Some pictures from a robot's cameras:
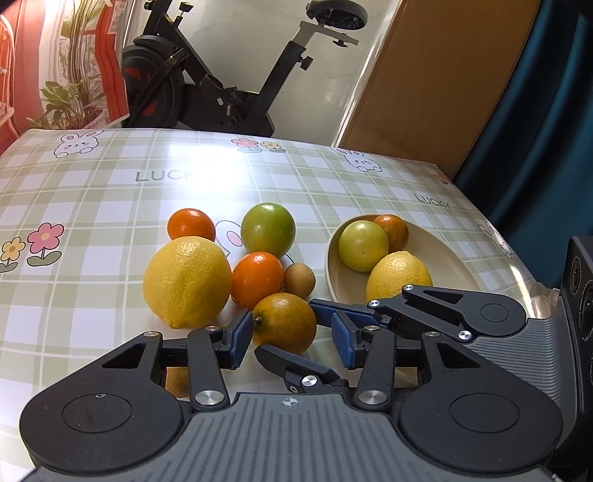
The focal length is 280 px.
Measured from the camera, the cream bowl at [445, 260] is 28.7 centimeters away.
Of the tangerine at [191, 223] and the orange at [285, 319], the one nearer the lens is the orange.
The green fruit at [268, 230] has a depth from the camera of 21.3 centimeters.
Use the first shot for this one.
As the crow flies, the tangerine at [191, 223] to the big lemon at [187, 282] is 7.3 centimeters.
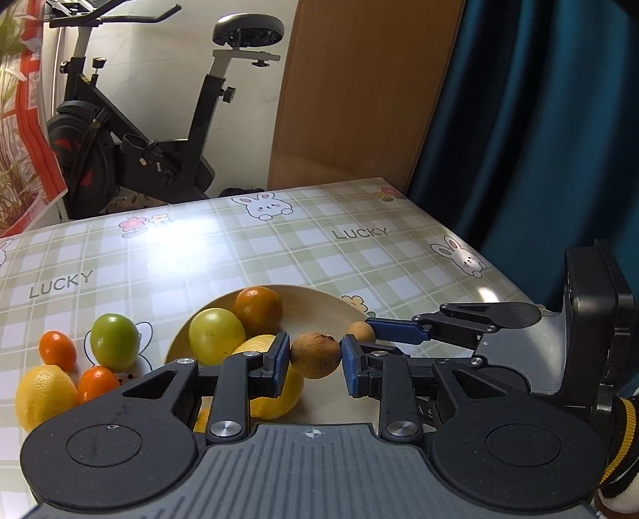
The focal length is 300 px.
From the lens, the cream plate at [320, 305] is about 27.6 centimeters away.
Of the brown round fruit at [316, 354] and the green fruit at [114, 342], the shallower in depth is the brown round fruit.
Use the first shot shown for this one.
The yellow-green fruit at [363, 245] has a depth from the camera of 22.8 centimeters.
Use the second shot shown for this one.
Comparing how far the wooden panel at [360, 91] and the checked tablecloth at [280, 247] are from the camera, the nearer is the checked tablecloth.
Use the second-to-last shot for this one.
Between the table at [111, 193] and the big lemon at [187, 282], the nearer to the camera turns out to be the big lemon.
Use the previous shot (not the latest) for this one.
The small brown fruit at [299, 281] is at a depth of 20.8 centimeters.
